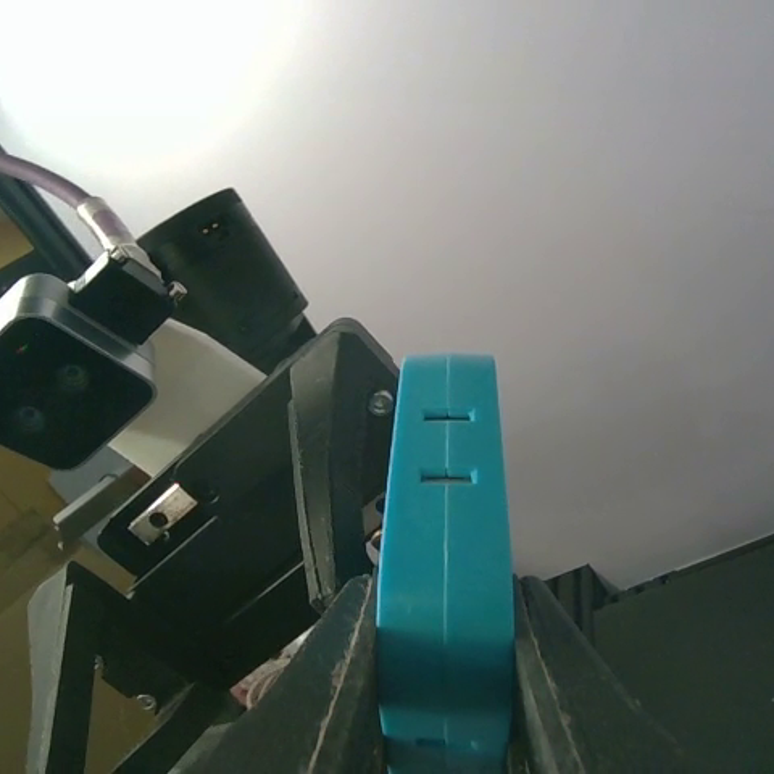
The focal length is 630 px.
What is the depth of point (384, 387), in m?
0.165
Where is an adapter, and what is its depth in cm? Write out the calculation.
Pixel: (441, 534)
Endpoints: (381, 564), (510, 564)
Size in pixels = 510 − 381 = 129 px
Physical size ≈ 1.6 cm
Distance from the camera = focal length × physical size ÷ size in pixels = 630 × 1.6 ÷ 129 = 7.8 cm
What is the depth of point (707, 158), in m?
0.544
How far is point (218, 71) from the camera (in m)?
0.630
